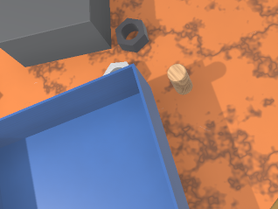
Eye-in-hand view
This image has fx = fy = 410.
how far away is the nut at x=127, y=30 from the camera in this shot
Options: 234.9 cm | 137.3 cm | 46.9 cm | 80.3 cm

46.9 cm

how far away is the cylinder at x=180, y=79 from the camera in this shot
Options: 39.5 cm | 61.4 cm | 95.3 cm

39.5 cm

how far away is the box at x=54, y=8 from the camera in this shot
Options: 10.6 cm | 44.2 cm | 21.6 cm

44.2 cm

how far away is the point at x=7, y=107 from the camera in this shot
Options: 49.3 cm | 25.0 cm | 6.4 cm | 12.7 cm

49.3 cm

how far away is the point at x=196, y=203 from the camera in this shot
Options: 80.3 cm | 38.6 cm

38.6 cm

